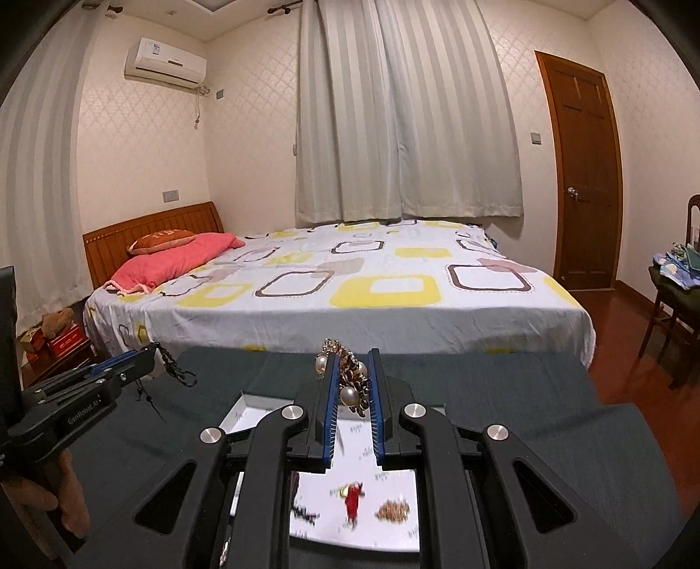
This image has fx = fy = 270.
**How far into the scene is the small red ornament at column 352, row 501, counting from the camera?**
23.8 centimetres

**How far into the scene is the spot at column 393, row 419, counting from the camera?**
7.5 centimetres

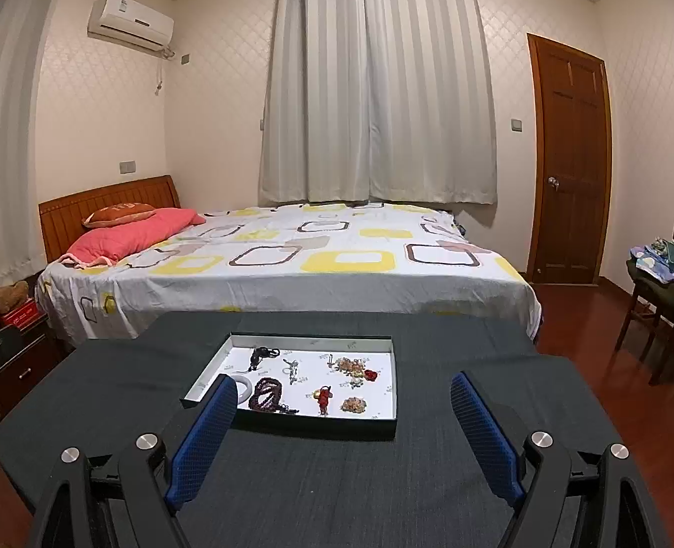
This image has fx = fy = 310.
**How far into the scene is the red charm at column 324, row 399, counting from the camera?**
44.0 centimetres

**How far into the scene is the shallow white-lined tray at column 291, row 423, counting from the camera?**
37.8 centimetres

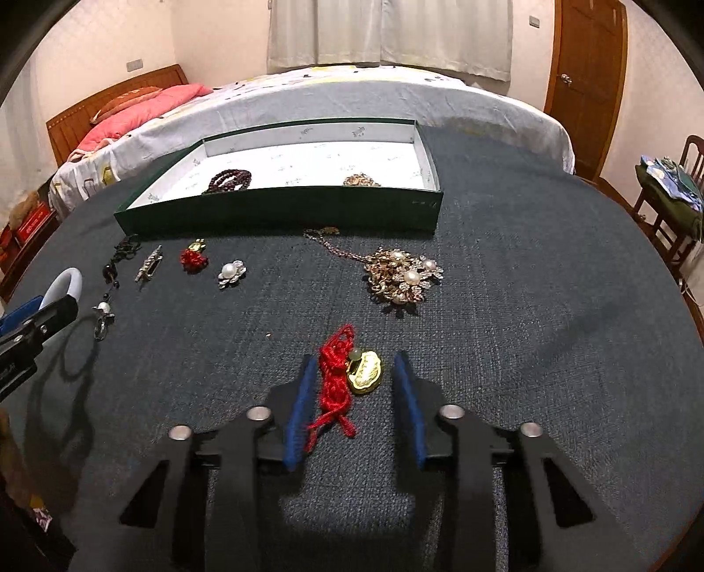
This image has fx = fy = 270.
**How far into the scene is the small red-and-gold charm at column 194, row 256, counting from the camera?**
17.2 centimetres

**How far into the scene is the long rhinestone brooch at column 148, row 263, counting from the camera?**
17.4 centimetres

